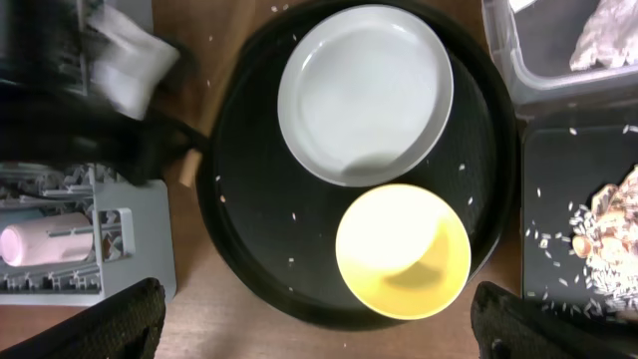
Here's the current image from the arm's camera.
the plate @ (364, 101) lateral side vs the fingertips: right
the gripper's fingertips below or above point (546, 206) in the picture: below
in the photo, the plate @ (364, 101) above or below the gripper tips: above
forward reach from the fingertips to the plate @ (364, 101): 0.285 m
